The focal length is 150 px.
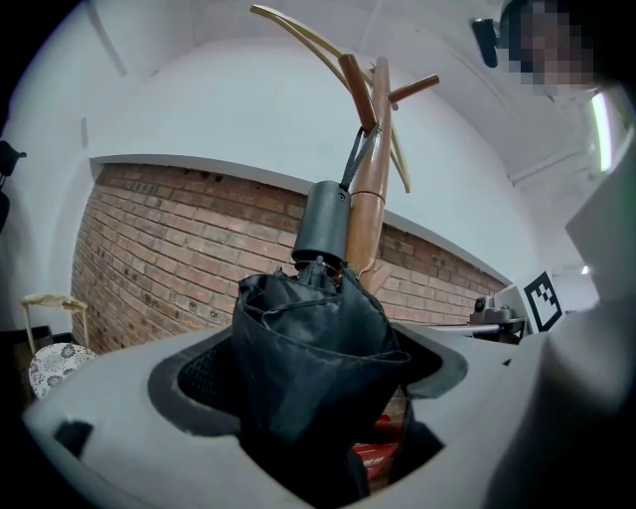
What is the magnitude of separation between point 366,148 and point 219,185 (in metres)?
0.629

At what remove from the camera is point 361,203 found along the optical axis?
12.2 centimetres

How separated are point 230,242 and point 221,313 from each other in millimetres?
269

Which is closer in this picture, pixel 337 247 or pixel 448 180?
pixel 337 247

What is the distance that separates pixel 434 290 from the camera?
64.4 cm

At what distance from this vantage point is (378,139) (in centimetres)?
14.2

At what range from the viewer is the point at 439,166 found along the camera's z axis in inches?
22.00

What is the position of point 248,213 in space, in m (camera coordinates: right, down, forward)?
(-0.267, -0.155, 0.536)

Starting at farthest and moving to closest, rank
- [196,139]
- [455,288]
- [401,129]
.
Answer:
[455,288]
[401,129]
[196,139]

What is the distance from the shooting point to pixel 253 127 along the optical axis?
43.3 centimetres

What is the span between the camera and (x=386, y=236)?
0.626 metres

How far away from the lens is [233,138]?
41.6cm

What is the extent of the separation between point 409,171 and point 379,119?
1.742 feet

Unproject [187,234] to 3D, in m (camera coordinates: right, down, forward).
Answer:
(-0.523, -0.077, 0.483)

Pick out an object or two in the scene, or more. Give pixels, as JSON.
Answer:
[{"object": "peg", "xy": [358, 92]}]

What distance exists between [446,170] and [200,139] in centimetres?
111.3

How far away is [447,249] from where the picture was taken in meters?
0.609

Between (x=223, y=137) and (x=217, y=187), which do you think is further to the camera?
(x=217, y=187)
